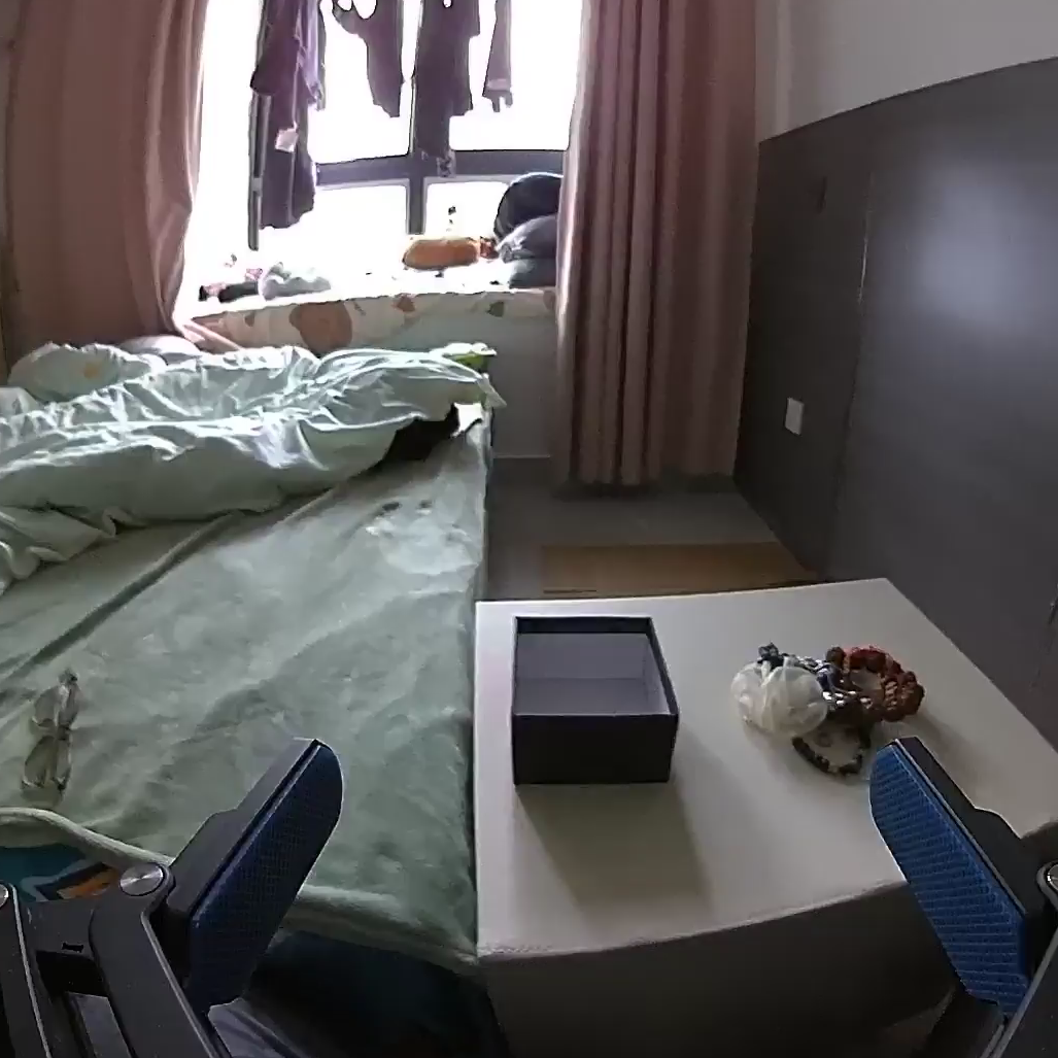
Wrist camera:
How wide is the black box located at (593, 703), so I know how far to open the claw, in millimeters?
102 mm
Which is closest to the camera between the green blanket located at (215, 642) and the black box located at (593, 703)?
the black box
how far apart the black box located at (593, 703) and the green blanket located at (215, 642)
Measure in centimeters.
35.9 cm
